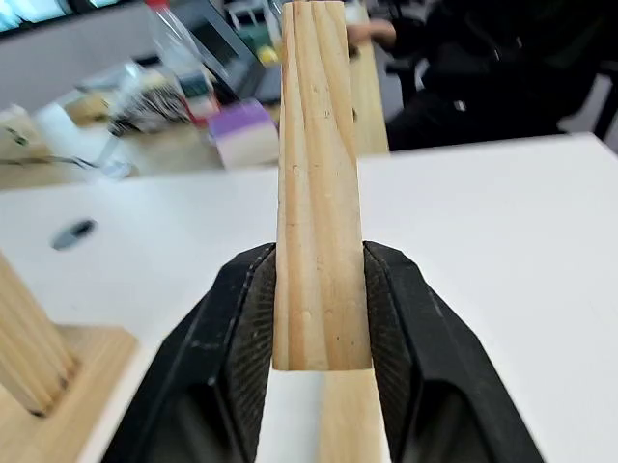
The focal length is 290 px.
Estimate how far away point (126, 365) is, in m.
0.23
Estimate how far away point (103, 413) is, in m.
0.21
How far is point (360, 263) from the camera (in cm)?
9.3
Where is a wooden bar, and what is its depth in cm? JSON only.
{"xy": [321, 301], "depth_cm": 8.7}
